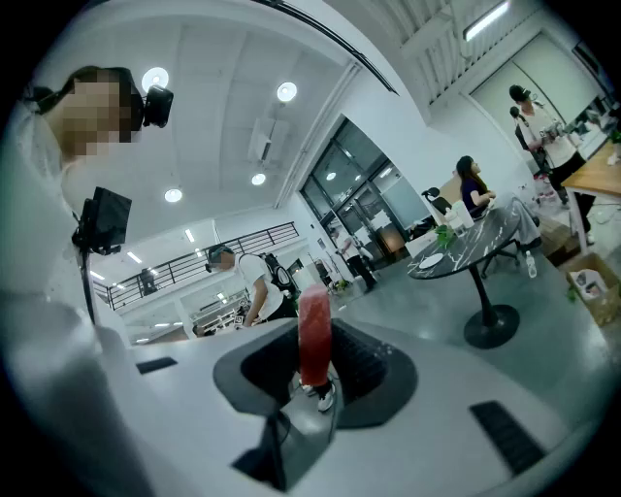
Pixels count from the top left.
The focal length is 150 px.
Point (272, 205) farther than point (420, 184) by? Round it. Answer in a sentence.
Relative to the camera, point (272, 205) is deeper than point (420, 184) by 4.5m.
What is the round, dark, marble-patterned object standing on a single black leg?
It is a table.
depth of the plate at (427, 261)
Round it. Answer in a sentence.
From the lens, the plate at (427, 261) is about 0.8m away.
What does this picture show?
It is a fisheye view of a bright, white-walled indoor workspace with several people, a round dark table, and gripper parts with an upright red object in the foreground.
